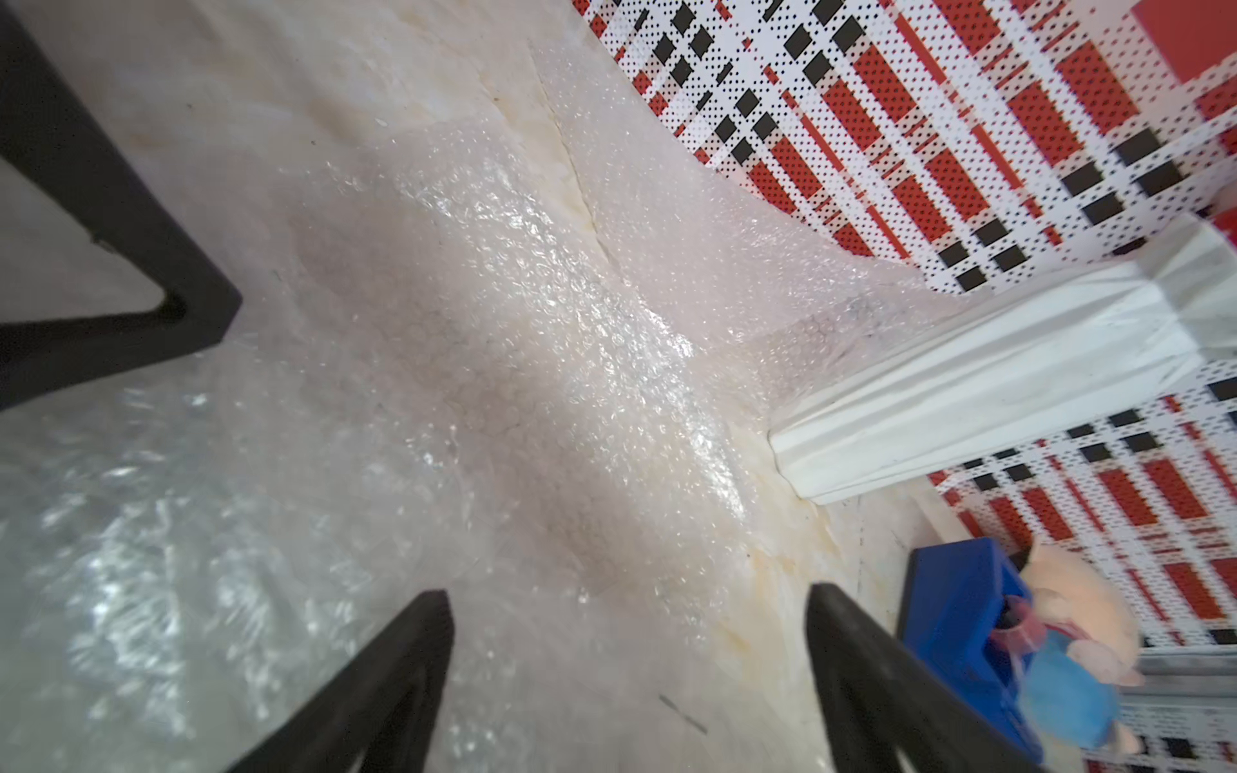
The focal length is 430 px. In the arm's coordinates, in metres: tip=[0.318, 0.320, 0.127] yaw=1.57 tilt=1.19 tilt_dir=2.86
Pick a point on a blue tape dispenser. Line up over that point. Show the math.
Blue tape dispenser: at (964, 615)
Where the gripper would land: (462, 668)
Offset right in the image ≈ 0.351 m
Offset up in the image ≈ 0.048 m
Image right, in the arm's axes = (cos(yaw), sin(yaw)) = (cos(1.57), sin(1.57)) = (0.001, 1.000)
Image up, in the arm's axes = (-sin(yaw), cos(yaw)) = (-1.000, 0.001)
Move = offset right * image right + offset up * image up = 0.351 * (0.001, 1.000) + 0.048 * (-1.000, 0.001) = (-0.048, 0.351) m
Target = tip + move = (0.318, 0.320) + (-0.048, 0.351) = (0.270, 0.671) m
Length of the move = sqrt((-0.048)^2 + 0.351^2) = 0.354 m
Lined up already (within 0.02 m)? 0.354 >= 0.02, so no
